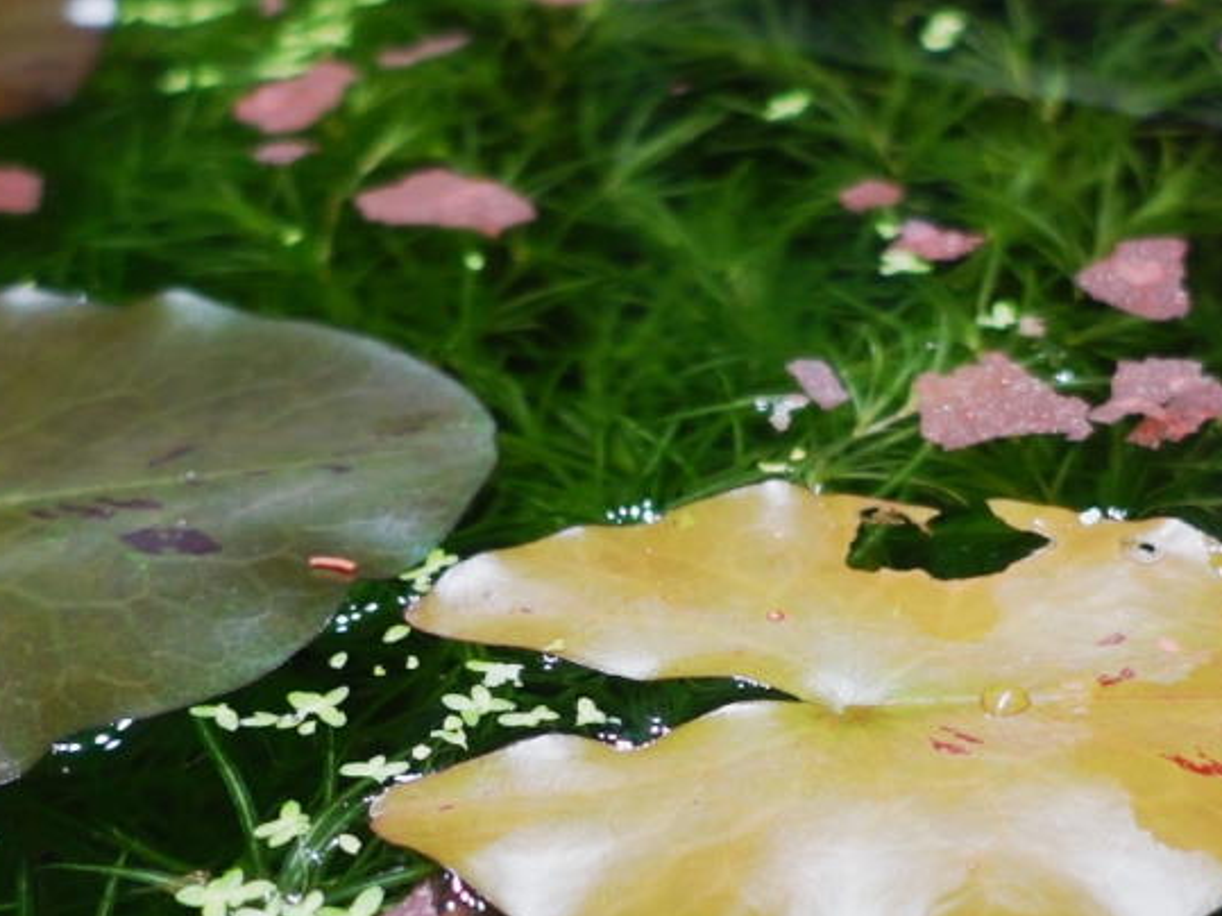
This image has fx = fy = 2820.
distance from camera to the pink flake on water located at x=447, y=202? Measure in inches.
15.0
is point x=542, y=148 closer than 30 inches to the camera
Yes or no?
yes
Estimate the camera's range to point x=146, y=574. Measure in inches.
11.5
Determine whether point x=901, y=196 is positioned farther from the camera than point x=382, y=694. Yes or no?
yes
